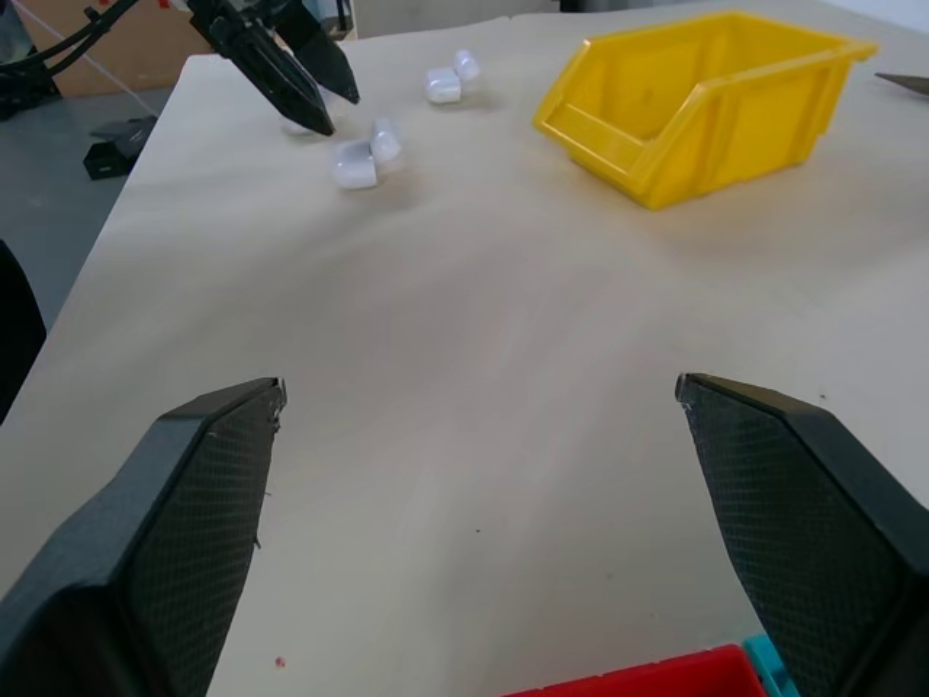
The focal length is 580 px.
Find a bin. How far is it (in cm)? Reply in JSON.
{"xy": [697, 95], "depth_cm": 31.2}
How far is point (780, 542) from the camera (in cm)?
7.3
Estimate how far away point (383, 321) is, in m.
0.29
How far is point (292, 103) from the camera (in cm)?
35.5
